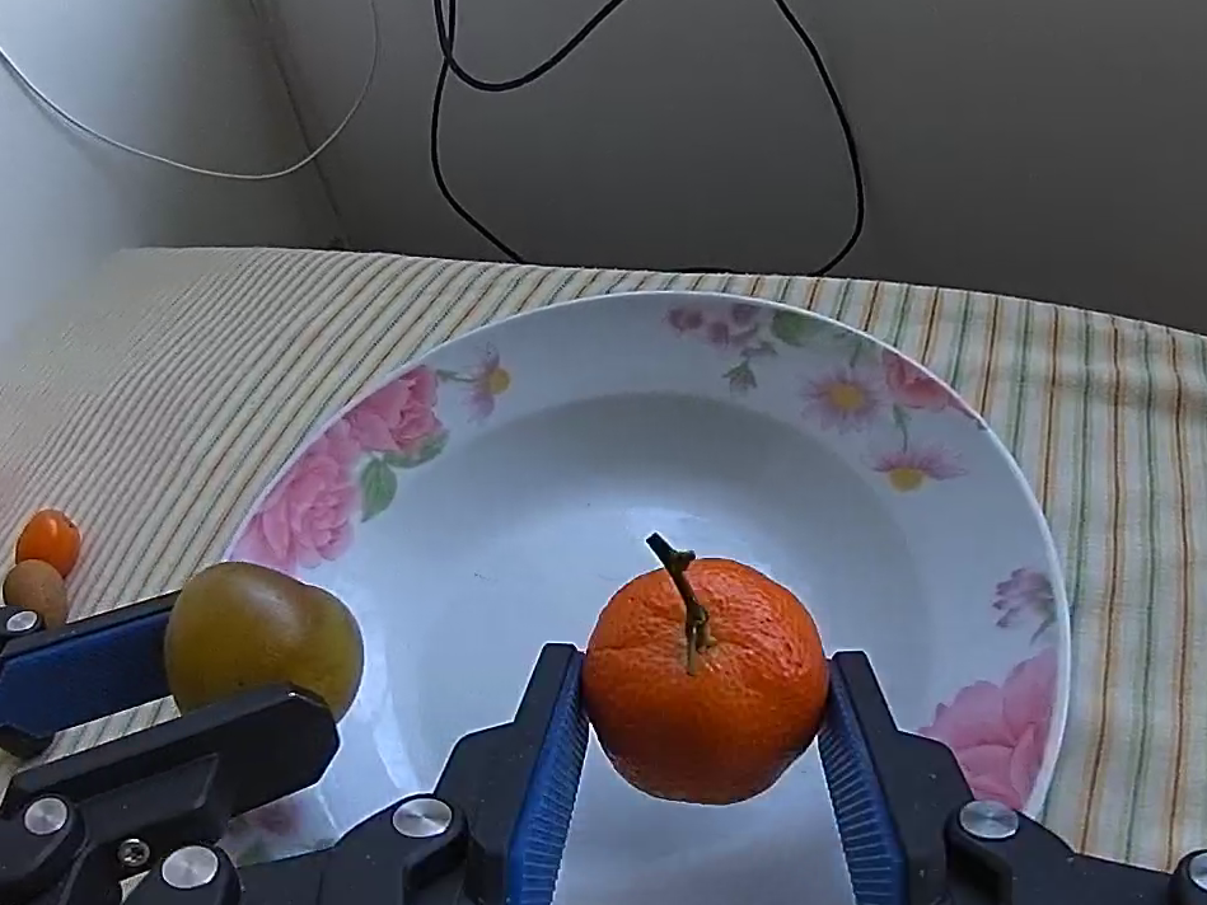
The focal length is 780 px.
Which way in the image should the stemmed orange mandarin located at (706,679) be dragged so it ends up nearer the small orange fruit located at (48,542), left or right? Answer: left
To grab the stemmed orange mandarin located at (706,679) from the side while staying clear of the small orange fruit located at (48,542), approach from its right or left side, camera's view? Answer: right
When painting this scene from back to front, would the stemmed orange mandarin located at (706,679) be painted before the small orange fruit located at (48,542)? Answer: no
